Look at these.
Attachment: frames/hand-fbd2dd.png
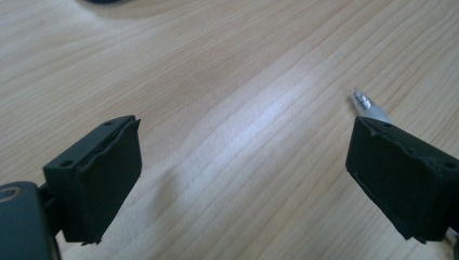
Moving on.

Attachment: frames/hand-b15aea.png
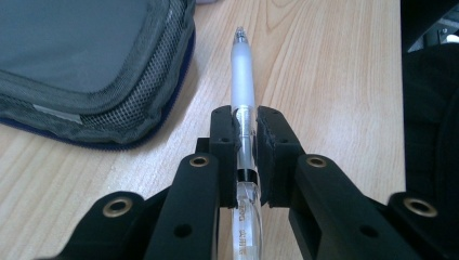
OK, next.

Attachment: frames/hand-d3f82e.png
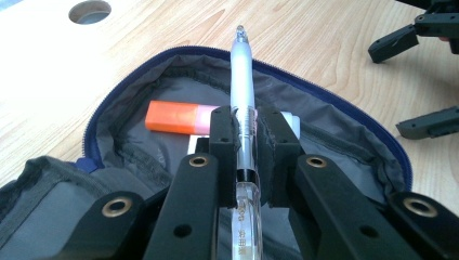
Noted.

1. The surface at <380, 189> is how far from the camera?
166 millimetres.
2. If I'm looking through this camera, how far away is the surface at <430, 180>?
186 millimetres.
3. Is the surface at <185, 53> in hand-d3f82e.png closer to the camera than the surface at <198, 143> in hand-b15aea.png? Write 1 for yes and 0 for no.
0
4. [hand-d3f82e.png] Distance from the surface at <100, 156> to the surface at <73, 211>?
39 millimetres.
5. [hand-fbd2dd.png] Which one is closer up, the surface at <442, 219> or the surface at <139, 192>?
The surface at <442, 219>.
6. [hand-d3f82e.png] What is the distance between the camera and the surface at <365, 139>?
173 millimetres.
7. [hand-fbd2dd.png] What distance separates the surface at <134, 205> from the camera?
116 millimetres.
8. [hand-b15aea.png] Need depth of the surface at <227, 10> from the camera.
181 millimetres.
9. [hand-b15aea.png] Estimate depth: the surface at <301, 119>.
143 millimetres.
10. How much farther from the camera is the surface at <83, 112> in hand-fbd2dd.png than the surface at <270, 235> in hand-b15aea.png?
24 millimetres.
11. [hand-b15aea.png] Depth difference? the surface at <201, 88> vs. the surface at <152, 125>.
29 millimetres.
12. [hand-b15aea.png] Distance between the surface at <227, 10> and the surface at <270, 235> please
161 millimetres.
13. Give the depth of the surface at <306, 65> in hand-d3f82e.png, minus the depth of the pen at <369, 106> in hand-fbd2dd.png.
118 millimetres.
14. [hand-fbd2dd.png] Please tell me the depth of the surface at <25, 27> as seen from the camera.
164 millimetres.
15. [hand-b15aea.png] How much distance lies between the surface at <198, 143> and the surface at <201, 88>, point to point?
60 millimetres.
